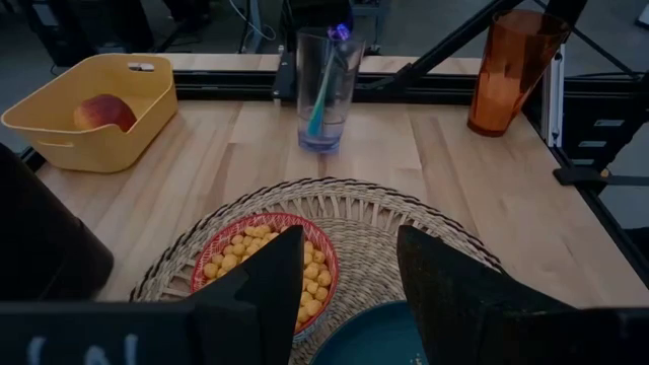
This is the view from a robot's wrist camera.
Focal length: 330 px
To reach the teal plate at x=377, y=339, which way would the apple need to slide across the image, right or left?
right
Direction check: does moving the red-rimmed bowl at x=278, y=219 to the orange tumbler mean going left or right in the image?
right
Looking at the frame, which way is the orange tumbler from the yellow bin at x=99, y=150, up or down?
up
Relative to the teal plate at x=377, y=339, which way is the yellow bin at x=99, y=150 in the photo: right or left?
left
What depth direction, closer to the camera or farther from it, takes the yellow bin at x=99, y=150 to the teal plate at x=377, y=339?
closer
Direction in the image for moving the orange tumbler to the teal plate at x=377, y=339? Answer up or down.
down
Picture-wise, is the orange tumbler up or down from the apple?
up
